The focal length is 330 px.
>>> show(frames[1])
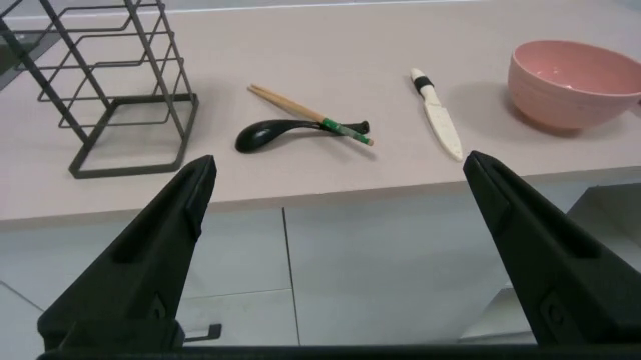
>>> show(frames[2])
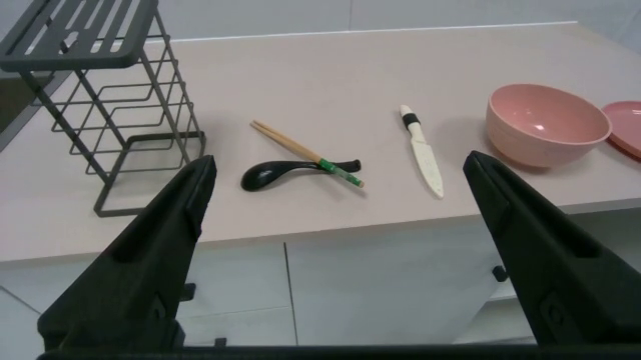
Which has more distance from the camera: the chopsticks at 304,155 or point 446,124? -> The more distant is point 446,124.
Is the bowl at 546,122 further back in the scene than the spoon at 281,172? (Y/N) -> Y
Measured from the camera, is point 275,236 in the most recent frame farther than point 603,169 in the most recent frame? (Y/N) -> N
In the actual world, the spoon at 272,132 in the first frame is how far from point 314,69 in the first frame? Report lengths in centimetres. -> It comes to 21.1 cm.
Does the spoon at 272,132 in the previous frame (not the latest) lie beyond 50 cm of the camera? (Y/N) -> N
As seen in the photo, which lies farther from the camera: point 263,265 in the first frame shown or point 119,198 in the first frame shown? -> That would be point 263,265 in the first frame shown.
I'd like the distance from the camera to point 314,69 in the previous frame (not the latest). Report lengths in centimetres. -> That's 54.4 cm.
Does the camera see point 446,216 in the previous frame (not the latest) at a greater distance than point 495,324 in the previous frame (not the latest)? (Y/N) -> N
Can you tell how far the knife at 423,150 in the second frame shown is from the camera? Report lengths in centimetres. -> The camera is 48.0 cm from the knife at 423,150 in the second frame shown.
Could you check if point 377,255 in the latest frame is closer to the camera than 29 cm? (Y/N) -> N
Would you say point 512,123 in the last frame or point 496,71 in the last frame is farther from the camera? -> The farther one is point 496,71 in the last frame.
